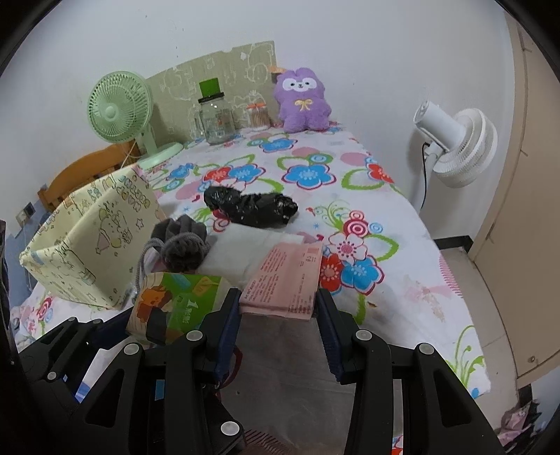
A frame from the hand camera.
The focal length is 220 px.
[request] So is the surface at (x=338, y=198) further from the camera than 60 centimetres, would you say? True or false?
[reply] false
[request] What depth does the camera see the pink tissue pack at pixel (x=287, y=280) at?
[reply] 12.4 centimetres
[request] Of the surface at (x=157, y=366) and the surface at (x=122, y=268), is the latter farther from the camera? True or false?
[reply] true
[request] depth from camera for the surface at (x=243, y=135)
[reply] 56.3 centimetres
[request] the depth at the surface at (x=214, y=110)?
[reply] 47.2 centimetres
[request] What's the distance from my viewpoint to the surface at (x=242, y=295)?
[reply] 11.7 centimetres
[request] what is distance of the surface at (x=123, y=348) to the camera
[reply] 6.1 centimetres
